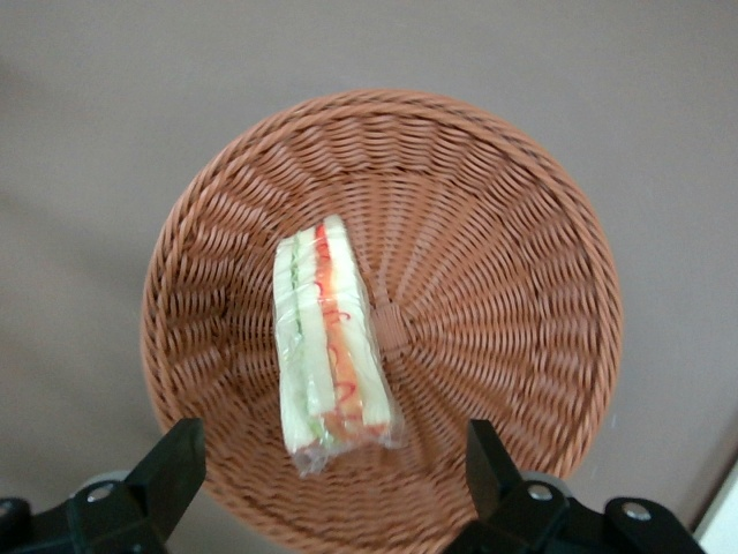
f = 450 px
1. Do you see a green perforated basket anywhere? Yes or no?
No.
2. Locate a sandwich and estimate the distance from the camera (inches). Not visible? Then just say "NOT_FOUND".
<330, 342>, 8.7 inches
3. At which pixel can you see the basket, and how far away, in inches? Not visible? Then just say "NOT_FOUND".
<495, 230>, 12.1 inches
